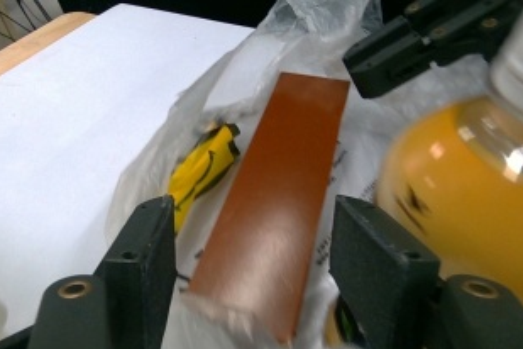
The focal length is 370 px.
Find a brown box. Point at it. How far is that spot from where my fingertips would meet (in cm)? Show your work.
Where the fingertips would meet: at (248, 227), depth ≈ 11.4 cm
Brown box: at (276, 204), depth ≈ 18.2 cm
Forward = object depth - fingertip depth = 18.2 - 11.4 = 6.8 cm
Right of the fingertips ≈ 2.0 cm
Down from the fingertips ≈ -0.7 cm
Straight-line distance = √(forward² + right² + down²) = √(6.8² + 2.0² + (-0.7)²) = 7.1 cm
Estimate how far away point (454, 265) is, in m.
0.08
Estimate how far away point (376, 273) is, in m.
0.08
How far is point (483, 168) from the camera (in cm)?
8.2
